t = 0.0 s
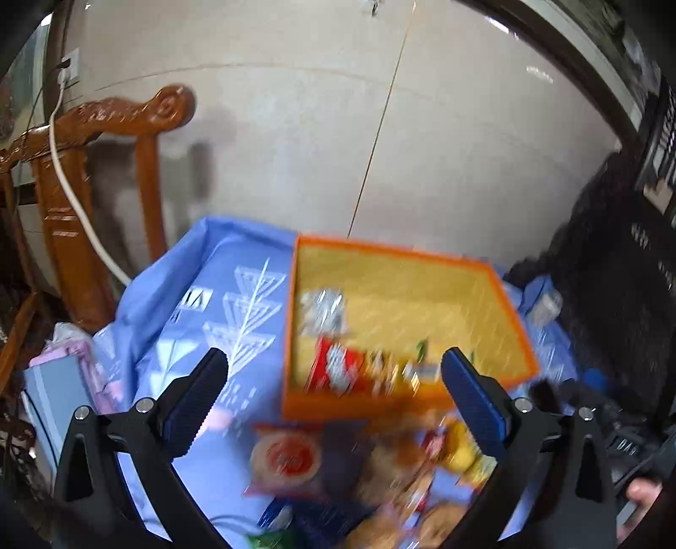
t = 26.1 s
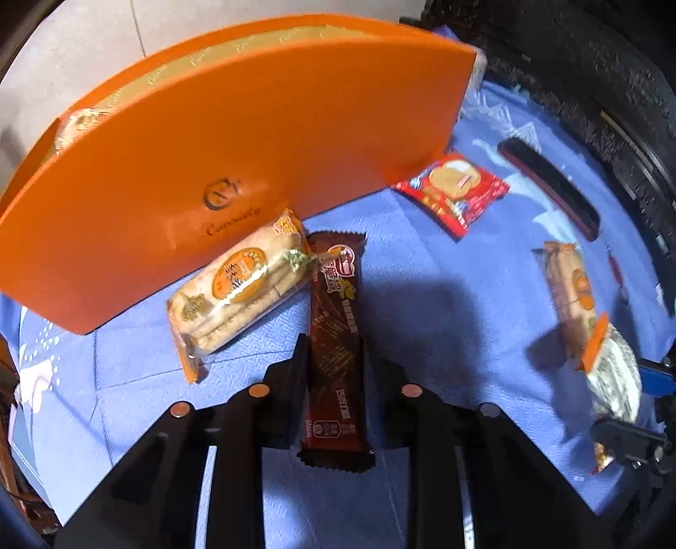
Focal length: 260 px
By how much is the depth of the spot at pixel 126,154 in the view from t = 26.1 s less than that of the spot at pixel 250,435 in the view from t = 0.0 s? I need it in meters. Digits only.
0.189

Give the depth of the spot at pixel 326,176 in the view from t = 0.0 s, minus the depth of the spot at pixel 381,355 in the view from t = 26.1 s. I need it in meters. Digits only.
0.291

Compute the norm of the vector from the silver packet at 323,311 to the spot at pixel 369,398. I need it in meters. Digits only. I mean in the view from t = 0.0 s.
0.162

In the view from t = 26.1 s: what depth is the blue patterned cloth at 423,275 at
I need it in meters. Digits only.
0.156

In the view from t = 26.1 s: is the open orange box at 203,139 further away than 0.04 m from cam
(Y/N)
Y

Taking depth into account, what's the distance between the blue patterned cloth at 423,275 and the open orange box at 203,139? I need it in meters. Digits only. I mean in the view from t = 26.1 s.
0.141

